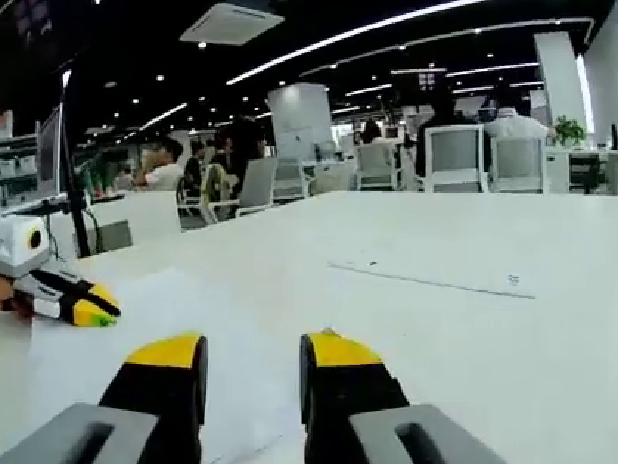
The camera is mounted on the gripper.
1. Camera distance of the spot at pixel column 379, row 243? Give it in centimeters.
51.8 centimeters.
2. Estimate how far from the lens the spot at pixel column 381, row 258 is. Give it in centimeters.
44.8 centimeters.
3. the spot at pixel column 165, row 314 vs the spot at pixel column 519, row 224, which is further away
The spot at pixel column 519, row 224.
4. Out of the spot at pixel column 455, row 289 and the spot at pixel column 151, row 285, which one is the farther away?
The spot at pixel column 151, row 285.
